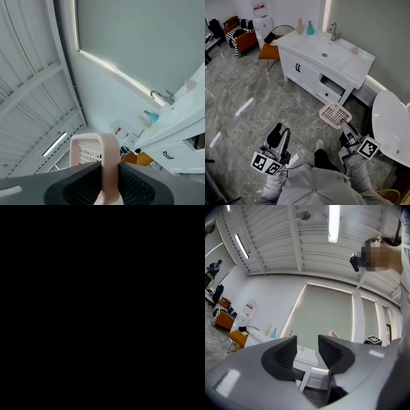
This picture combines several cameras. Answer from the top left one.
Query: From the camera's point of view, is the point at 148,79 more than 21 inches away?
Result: yes
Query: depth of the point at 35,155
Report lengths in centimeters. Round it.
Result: 265 centimeters
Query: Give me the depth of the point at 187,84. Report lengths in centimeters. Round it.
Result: 69 centimeters
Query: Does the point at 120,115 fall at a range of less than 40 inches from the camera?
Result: no
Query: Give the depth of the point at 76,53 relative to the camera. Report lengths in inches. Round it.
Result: 67 inches
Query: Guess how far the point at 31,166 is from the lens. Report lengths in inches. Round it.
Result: 114 inches
